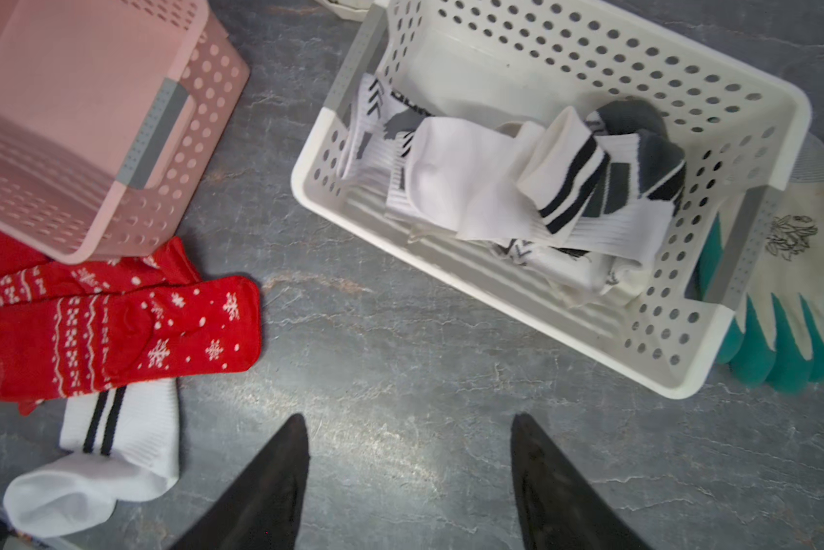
If the white sock near (x=119, y=434) were slid straight up to the top edge of the photo, would it still be in the left half? yes
With respect to the white sock near (x=119, y=434), does a leftward slide of the gripper in the camera image move it toward it or away from it? toward it
